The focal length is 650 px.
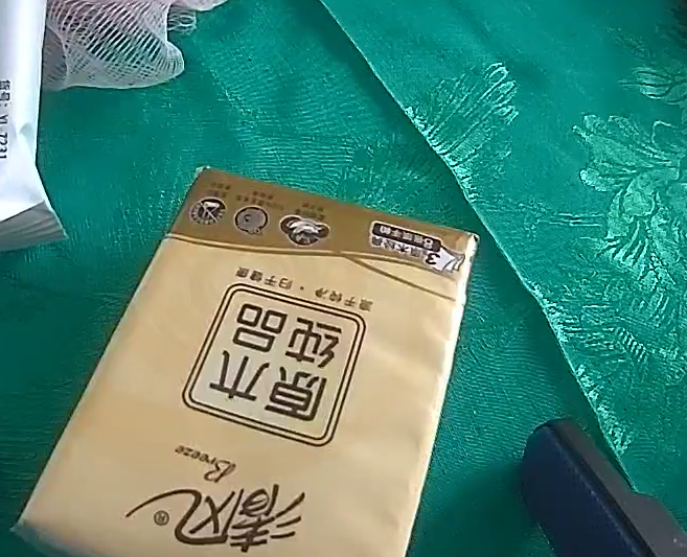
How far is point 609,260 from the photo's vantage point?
0.14 m

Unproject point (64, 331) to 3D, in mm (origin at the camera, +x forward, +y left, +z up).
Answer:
(116, 53, -11)

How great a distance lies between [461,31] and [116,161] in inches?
4.27

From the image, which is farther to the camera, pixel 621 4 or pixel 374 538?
pixel 621 4

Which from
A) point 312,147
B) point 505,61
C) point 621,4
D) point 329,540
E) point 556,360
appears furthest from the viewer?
point 621,4

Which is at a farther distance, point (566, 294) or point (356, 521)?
point (566, 294)

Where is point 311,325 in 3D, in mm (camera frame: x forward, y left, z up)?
(97, 5, -7)

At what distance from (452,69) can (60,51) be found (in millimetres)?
104

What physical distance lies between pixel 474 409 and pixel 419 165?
2.35 inches

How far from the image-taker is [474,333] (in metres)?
0.13

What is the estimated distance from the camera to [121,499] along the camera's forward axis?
81 millimetres

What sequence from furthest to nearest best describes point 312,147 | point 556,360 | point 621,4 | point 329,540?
point 621,4 > point 312,147 > point 556,360 > point 329,540

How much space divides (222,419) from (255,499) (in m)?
0.01

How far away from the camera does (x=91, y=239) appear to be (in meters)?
0.13

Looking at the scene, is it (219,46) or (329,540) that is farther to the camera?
(219,46)

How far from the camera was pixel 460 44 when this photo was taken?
17.8 centimetres

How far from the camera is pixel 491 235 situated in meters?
0.14

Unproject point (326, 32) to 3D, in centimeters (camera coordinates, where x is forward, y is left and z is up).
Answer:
(17.4, 0.3, 6.9)

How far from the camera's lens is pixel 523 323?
12.9 centimetres

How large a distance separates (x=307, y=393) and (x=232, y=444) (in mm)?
13

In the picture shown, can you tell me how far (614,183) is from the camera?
156mm

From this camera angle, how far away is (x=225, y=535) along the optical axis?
80 millimetres

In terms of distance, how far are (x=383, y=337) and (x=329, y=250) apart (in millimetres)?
17
